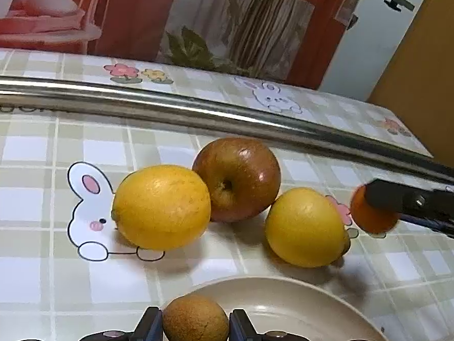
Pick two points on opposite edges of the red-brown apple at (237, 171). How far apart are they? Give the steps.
True size ≈ 5.9 cm
Endpoints: (225, 137), (253, 216)
Size in pixels = sqrt((253 - 225)^2 + (216 - 137)^2) = 84 px
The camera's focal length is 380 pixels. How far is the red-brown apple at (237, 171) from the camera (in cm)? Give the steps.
Depth = focal length * true size / size in pixels = 380 * 5.9 / 84 = 26.7 cm
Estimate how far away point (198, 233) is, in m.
0.243
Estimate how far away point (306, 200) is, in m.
0.262
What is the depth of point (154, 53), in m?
0.662
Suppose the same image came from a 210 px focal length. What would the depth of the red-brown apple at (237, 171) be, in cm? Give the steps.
Depth = focal length * true size / size in pixels = 210 * 5.9 / 84 = 14.8 cm
